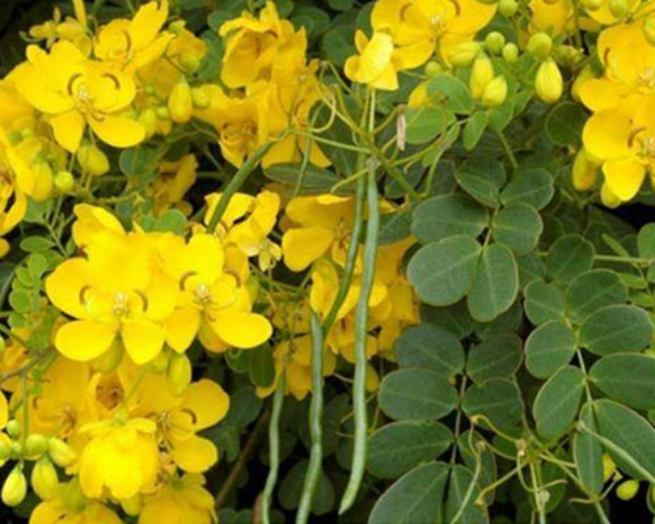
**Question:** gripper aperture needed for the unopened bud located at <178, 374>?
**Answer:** 0.7 cm

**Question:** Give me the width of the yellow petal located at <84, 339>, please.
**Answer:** 1.2 cm

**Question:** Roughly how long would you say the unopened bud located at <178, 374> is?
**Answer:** 1.2 cm

